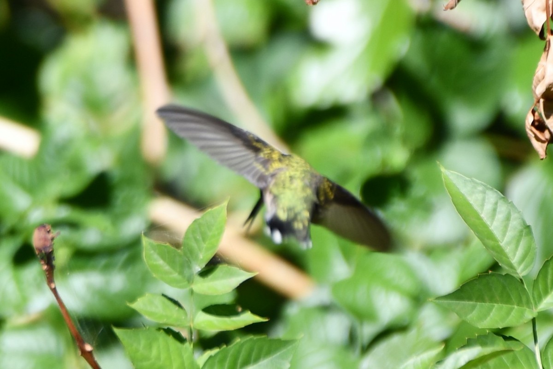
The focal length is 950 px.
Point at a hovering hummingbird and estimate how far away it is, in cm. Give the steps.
Position in the image: (279, 182)
Endpoints: (160, 108), (385, 249)
Apparent size = √((385 − 160)² + (249 − 108)²) = 266 px
True size ≈ 9.5 cm
Distance from the camera = focal length × true size / apparent size = 950 × 9.5 / 266 = 33.9 cm
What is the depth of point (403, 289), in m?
0.352
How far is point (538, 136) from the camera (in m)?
0.301
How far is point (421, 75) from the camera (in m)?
0.469
